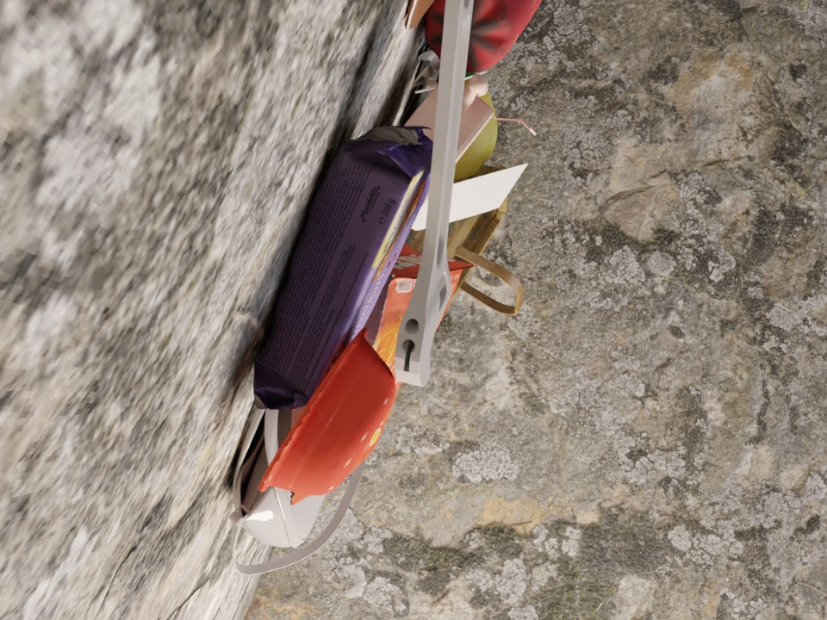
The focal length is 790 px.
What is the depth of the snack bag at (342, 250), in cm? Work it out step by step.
Endpoints: (395, 126), (284, 409)
Actual span ≈ 20.6 cm
Span in pixels = √((395 − 284)² + (409 − 126)²) = 304 px
Distance from the camera = focal length × actual span ÷ span in pixels = 790 × 20.6 ÷ 304 = 53.5 cm
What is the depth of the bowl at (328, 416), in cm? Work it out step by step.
Endpoints: (364, 332), (261, 491)
Actual span ≈ 12.9 cm
Span in pixels = √((364 − 261)² + (491 − 332)²) = 189 px
Distance from the camera = focal length × actual span ÷ span in pixels = 790 × 12.9 ÷ 189 = 53.9 cm
